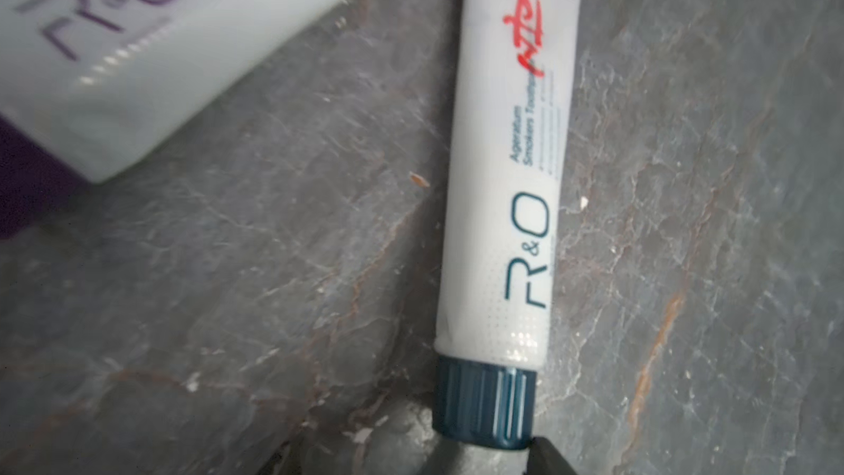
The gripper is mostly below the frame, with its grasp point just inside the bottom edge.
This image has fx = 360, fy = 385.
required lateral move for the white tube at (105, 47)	left
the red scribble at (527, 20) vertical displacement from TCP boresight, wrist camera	up: 0.102 meters
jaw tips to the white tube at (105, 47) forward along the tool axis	0.019 meters
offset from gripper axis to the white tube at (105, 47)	left: 0.061 meters and up: 0.093 meters
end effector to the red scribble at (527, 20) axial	0.068 meters
